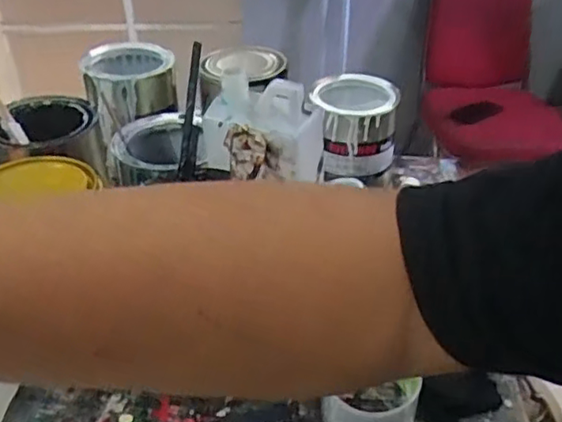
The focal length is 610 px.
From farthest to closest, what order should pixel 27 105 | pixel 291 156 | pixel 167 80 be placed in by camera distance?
pixel 167 80, pixel 27 105, pixel 291 156

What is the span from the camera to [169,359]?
0.20 metres

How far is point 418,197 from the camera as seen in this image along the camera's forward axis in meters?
0.27

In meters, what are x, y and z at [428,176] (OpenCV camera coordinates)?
(0.212, -0.049, 0.859)

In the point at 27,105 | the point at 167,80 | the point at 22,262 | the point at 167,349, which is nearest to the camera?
the point at 22,262

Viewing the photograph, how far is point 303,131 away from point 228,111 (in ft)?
0.23

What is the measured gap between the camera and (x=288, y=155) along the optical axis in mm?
513

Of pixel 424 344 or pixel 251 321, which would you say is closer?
pixel 251 321

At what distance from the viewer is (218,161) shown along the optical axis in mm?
552

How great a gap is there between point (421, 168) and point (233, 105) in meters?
0.41

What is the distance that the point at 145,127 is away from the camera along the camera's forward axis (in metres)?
0.63

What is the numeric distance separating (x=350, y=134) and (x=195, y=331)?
1.770 ft

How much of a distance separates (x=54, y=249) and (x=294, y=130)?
0.35m

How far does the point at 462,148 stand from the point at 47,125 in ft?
4.46

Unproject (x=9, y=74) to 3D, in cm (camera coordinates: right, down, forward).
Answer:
(-90.4, -45.7, 212.5)

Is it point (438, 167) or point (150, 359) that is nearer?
point (150, 359)

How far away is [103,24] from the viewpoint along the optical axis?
199.9 centimetres

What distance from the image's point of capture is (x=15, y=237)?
0.17 meters

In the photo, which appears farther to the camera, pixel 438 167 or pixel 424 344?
pixel 438 167

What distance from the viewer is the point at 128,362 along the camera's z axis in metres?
0.20

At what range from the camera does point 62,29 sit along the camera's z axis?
2.02 metres

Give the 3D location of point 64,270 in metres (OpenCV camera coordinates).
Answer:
(-0.061, 0.017, 0.179)

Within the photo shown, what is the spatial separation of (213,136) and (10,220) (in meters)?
0.37
